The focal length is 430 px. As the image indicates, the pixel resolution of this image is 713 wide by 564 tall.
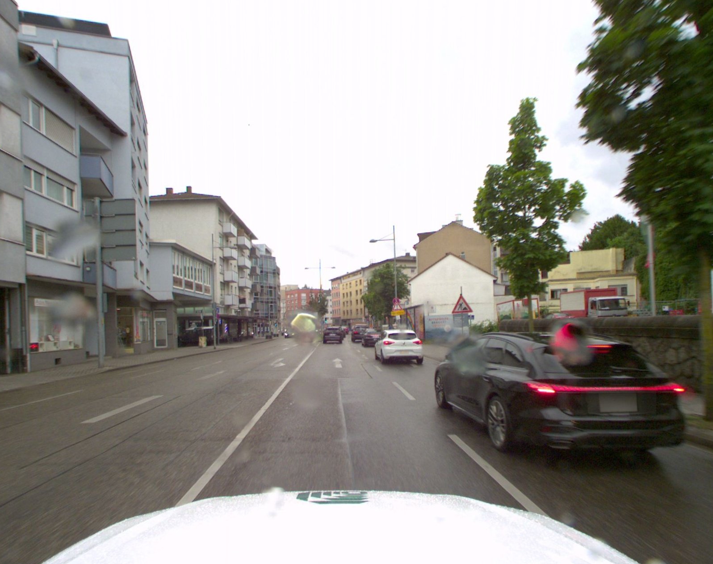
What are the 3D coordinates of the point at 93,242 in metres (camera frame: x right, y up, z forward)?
(-12.58, 1.85, 20.02)

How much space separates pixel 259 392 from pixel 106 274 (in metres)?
16.9

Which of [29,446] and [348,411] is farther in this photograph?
[348,411]

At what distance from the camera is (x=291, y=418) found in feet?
22.8

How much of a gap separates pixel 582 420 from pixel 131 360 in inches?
972

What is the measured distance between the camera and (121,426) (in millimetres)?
6434

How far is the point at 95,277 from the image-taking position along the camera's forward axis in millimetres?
21527

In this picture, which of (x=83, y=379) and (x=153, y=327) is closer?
(x=83, y=379)

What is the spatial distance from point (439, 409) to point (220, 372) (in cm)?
988

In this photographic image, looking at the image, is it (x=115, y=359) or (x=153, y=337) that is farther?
(x=153, y=337)

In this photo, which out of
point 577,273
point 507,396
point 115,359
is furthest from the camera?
point 577,273

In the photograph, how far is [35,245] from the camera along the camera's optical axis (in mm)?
18277

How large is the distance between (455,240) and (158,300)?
43.2m

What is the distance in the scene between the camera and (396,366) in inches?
670

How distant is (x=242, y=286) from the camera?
57.7 metres

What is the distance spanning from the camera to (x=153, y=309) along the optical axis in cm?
3456

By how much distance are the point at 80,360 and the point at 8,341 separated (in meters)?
4.42

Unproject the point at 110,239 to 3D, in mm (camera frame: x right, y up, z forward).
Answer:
(-11510, 1933, 19662)

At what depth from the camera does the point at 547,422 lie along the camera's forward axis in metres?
4.44

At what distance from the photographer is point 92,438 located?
5737mm

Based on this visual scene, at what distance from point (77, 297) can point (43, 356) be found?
3.77m

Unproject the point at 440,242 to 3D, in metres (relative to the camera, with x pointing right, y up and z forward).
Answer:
(11.87, 5.41, 65.09)

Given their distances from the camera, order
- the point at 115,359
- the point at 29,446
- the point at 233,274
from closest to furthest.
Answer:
the point at 29,446 → the point at 115,359 → the point at 233,274
